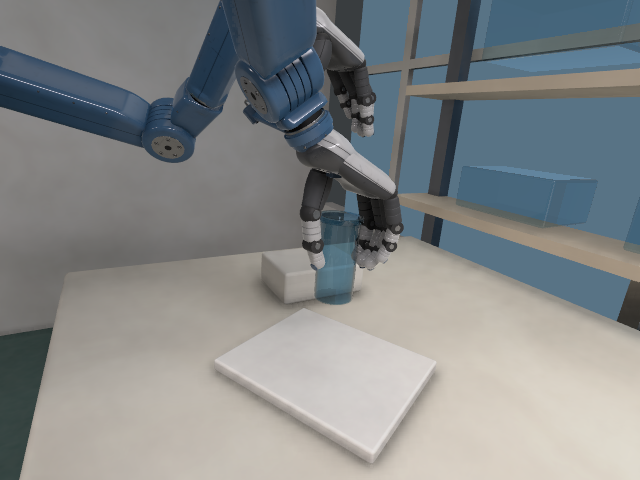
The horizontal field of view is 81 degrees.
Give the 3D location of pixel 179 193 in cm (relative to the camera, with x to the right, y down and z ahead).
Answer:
(-88.0, -29.1, 233.5)

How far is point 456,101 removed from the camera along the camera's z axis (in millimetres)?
1396

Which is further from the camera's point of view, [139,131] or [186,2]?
[186,2]

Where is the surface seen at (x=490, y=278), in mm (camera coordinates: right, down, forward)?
(513, 116, 1123)

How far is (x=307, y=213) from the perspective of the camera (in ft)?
1.746

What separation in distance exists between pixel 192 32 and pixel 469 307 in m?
2.101

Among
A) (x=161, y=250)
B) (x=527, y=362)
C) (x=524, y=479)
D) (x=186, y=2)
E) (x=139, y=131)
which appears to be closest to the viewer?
(x=524, y=479)

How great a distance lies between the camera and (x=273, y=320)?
2.617 ft

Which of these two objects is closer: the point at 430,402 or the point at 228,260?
the point at 430,402

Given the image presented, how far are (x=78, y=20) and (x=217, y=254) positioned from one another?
1.478 metres

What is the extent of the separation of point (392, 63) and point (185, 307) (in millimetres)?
1565

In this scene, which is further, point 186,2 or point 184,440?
point 186,2

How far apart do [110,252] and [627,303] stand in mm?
2442

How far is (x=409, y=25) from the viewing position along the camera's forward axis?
170.4 cm

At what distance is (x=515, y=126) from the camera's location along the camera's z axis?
133.7cm

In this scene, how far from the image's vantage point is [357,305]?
892mm

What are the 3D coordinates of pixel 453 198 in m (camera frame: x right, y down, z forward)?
(0.529, -0.165, 1.479)

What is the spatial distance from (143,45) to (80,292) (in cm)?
170.2

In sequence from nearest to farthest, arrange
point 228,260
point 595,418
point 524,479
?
1. point 524,479
2. point 595,418
3. point 228,260

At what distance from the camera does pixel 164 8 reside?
201.7 cm

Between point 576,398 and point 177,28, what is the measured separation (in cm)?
238.1

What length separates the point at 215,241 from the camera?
2539 millimetres

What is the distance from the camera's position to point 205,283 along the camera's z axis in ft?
3.117
